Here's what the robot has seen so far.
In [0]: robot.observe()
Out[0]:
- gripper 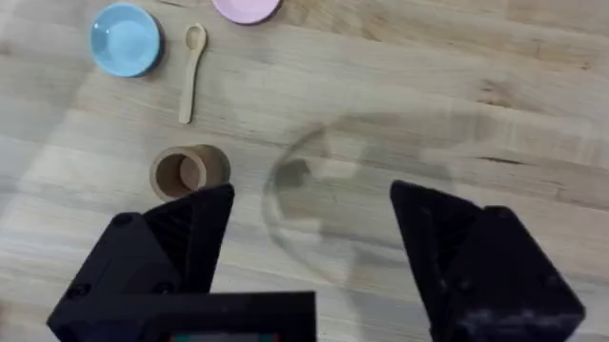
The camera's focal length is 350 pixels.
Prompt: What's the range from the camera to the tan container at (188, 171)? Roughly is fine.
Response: Looks like 38 cm.

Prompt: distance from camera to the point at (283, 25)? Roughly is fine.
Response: Maybe 38 cm.

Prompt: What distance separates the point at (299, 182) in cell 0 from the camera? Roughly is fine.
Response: 40 cm or so.

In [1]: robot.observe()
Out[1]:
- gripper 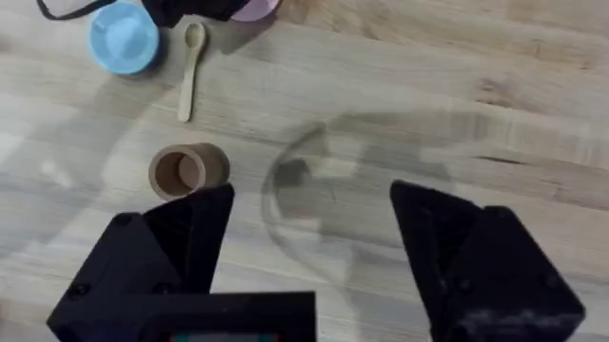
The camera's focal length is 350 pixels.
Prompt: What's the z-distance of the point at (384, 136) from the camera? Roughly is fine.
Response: That's 39 cm.

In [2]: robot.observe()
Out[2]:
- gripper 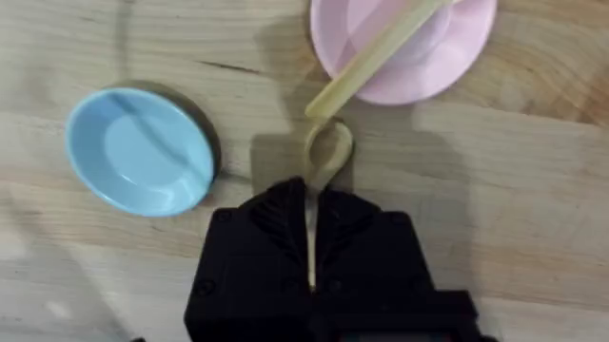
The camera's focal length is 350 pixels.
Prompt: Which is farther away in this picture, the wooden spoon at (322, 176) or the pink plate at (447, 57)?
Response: The wooden spoon, by depth.

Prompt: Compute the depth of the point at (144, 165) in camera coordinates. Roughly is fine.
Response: About 20 cm from the camera.

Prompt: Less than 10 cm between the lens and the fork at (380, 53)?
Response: No

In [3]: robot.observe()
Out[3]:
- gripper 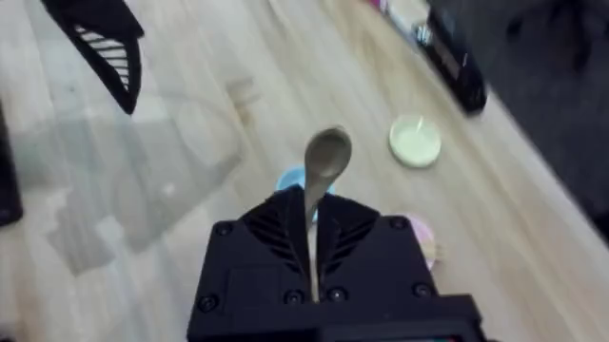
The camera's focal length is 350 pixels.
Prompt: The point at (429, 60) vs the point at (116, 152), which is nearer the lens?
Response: The point at (116, 152) is closest.

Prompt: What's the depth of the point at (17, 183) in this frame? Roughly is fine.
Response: About 43 cm.

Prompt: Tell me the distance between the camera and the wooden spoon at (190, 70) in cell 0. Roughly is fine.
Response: About 39 cm from the camera.

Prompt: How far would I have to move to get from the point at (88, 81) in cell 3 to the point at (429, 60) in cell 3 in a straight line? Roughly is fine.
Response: Looks like 54 cm.

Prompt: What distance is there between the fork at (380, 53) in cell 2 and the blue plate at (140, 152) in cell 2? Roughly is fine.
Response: They're about 14 cm apart.

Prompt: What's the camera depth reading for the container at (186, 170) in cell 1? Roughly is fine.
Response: Its depth is about 38 cm.

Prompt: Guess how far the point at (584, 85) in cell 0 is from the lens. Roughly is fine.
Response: It's roughly 38 cm from the lens.

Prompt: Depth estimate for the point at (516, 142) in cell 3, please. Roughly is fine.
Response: 56 cm from the camera.

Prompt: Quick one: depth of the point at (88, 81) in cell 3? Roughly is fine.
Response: Its depth is about 50 cm.

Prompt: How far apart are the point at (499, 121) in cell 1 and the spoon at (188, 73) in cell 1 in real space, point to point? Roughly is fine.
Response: Approximately 35 cm.

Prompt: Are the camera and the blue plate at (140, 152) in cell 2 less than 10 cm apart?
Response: No

